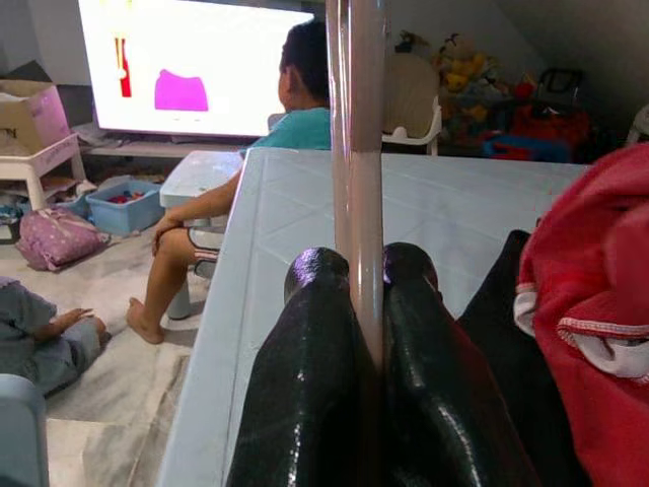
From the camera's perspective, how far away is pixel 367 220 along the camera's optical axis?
8.1 cm

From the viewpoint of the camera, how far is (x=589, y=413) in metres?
0.197

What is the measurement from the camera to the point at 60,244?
1531mm

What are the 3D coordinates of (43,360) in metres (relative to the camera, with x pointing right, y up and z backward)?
(-0.718, -0.305, -1.039)

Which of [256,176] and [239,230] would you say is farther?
[256,176]

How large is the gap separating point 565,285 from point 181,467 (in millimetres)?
225

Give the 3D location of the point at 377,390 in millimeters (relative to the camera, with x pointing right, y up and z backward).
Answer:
(9, -25, -70)

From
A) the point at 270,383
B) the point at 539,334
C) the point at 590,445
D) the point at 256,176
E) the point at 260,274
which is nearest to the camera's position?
the point at 270,383

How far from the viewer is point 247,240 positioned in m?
0.383

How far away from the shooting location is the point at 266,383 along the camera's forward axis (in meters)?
0.061

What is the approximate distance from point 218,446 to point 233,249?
201 mm

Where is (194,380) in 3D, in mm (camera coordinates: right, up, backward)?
(-73, -77, -226)

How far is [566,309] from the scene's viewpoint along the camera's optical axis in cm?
22.9

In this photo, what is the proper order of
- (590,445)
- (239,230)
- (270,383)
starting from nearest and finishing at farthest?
1. (270,383)
2. (590,445)
3. (239,230)

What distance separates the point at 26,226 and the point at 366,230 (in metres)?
1.835

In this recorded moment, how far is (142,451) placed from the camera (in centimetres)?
94.8

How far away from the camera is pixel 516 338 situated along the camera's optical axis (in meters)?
0.270

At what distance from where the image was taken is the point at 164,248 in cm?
111.4

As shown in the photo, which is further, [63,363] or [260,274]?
[63,363]

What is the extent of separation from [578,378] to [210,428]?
0.607 feet

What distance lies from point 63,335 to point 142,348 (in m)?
0.211

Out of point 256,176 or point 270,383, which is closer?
point 270,383

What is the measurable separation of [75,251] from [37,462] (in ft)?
4.707
